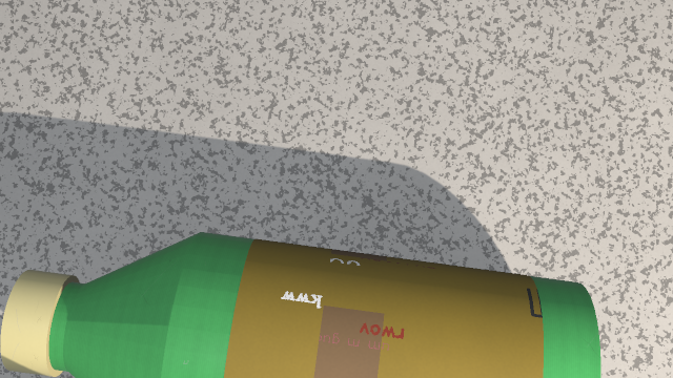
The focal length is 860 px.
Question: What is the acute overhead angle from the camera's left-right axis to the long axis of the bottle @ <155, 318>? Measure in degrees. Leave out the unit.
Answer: 8

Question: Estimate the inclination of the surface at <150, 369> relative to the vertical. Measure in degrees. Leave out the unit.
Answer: 56

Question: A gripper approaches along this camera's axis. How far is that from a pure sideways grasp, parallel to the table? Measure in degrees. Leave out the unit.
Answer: 83

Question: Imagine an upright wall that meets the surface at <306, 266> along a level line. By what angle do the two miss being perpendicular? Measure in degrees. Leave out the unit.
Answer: 54

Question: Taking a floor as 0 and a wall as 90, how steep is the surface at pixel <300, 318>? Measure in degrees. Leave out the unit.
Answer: 23

